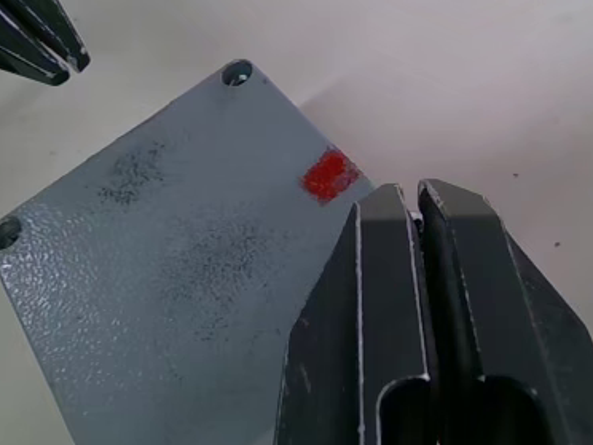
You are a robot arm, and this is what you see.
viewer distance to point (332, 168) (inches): 4.8
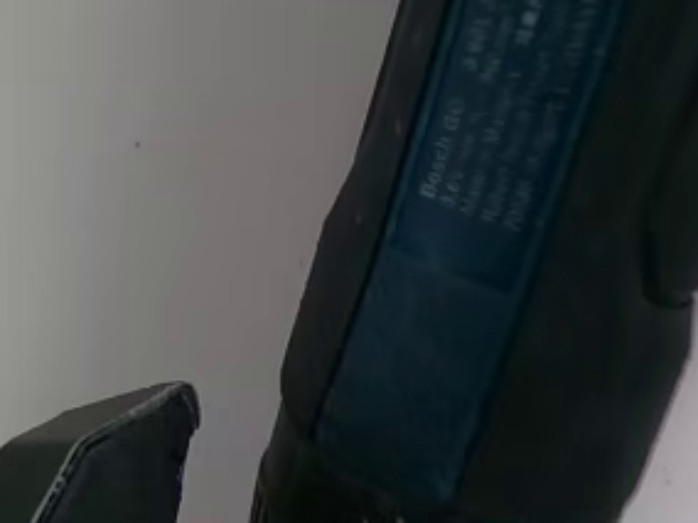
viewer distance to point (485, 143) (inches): 3.1
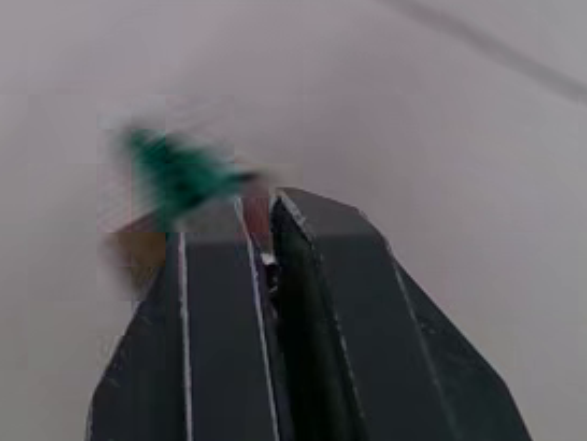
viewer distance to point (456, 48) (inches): 7.2
